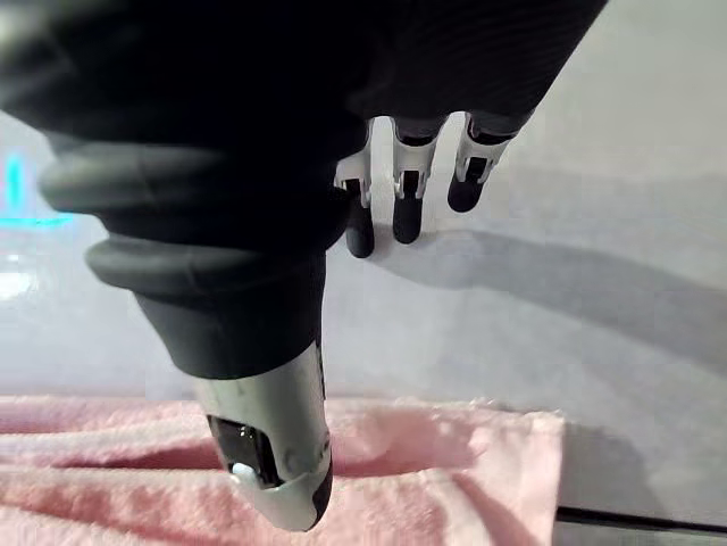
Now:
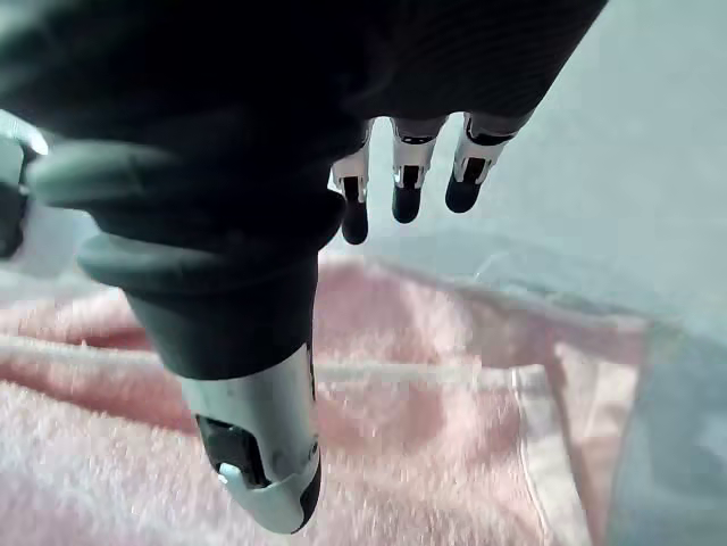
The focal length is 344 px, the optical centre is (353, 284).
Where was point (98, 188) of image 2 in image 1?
on the gripper
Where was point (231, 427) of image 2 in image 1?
on the gripper
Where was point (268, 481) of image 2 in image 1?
on the gripper
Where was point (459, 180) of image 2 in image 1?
on the gripper
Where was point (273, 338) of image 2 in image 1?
on the gripper
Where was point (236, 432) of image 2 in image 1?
on the gripper
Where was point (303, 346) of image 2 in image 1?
on the gripper
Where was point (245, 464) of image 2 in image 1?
on the gripper
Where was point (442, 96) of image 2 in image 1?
on the gripper
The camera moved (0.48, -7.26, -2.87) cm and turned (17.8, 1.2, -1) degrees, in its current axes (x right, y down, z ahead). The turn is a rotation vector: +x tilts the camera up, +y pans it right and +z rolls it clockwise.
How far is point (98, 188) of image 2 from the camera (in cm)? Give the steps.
Same point in image 1: it moves with the camera, so can't triangulate
Depth by eye ≈ 4.6 cm
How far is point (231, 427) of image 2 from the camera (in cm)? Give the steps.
Same point in image 1: it moves with the camera, so can't triangulate
Depth by eye ≈ 6.7 cm
